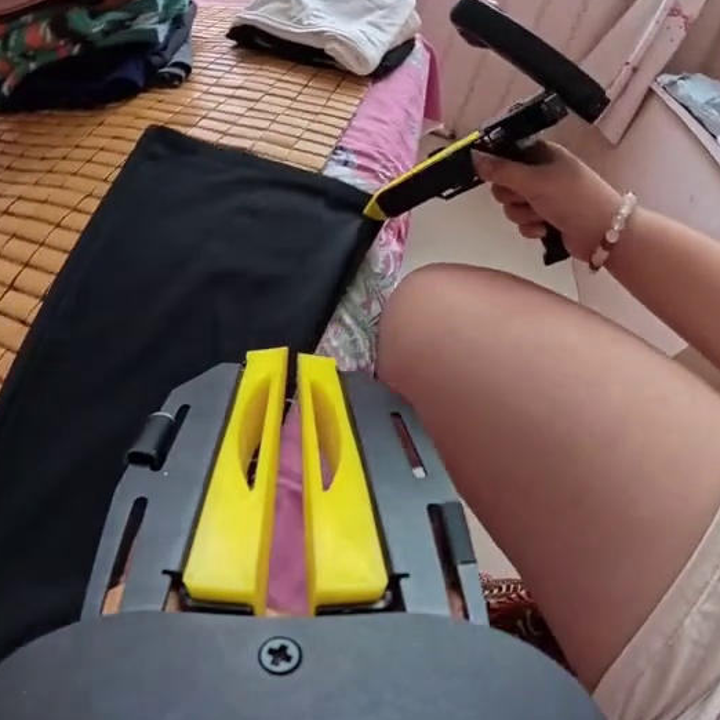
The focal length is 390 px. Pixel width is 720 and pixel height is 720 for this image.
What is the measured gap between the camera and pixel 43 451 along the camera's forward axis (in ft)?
0.69

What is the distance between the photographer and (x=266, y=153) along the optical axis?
41.1cm

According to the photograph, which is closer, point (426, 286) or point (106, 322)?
point (106, 322)

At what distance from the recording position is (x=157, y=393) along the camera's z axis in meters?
0.25

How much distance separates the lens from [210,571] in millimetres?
59

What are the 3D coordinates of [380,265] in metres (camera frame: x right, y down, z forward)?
(0.022, -0.097, 0.397)

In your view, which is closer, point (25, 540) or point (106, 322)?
point (25, 540)

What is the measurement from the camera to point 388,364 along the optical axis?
0.33 meters

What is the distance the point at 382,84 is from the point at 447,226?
0.79 m

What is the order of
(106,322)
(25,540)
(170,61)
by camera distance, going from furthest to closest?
(170,61) → (106,322) → (25,540)

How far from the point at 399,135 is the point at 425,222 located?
2.700 ft

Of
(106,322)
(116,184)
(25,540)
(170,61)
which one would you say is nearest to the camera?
(25,540)

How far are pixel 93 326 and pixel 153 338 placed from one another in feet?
0.18

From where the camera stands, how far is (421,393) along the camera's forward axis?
29.5 cm

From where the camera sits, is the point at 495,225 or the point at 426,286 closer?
the point at 426,286

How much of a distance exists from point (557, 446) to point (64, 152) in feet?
1.95

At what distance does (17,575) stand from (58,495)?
0.07 m

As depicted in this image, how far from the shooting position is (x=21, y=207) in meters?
0.30

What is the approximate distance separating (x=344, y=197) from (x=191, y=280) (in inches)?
7.15

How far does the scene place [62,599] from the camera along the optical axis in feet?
0.56

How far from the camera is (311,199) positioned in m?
0.37

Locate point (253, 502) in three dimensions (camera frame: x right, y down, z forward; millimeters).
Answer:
(-21, 29, 73)

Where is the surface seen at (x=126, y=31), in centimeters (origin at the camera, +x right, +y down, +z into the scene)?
(-32.2, -48.8, 37.4)
